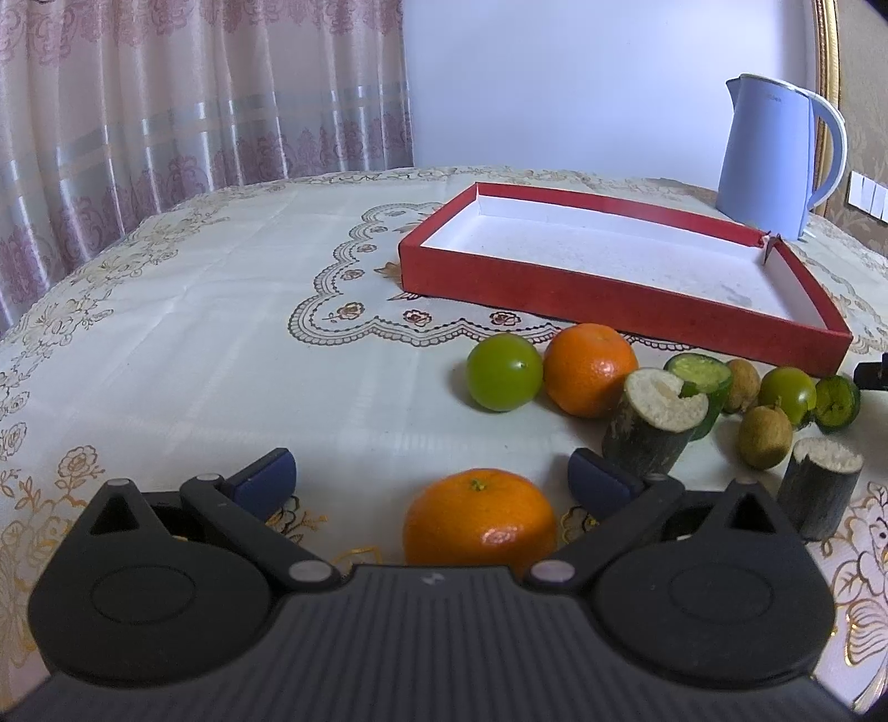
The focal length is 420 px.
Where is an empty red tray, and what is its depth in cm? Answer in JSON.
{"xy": [611, 303], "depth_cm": 22.0}
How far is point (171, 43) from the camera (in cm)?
53.1
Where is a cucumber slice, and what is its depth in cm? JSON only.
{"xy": [701, 378], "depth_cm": 14.7}
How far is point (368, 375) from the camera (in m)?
0.205
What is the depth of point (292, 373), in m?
0.209
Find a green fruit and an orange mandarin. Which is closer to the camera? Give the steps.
Green fruit: pixel (504, 374), depth ≈ 16.7 cm
Orange mandarin: pixel (480, 522), depth ≈ 9.8 cm
Compare the depths: 9.8 < 16.7
Closer: orange mandarin
